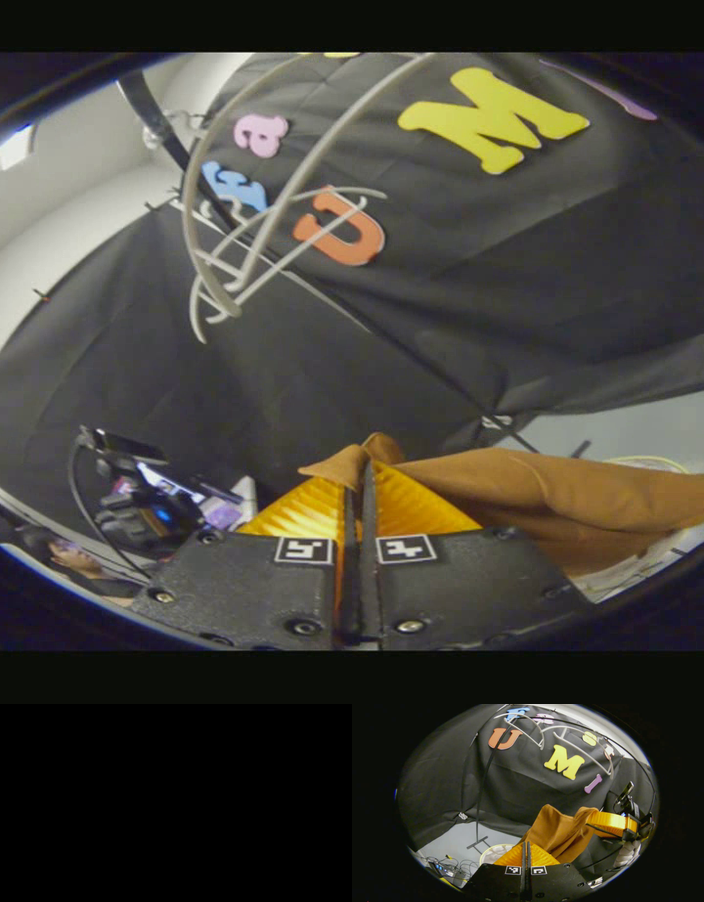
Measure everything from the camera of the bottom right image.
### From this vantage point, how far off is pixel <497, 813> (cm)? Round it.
Approx. 101 centimeters

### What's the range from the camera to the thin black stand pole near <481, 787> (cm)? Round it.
Approx. 44 centimeters

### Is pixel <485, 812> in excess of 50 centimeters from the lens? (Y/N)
Y

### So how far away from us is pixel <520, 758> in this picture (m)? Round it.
Approx. 0.63 meters

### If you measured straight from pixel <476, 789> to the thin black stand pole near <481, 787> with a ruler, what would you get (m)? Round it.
Approx. 0.49 meters

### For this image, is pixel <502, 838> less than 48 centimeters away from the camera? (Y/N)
N

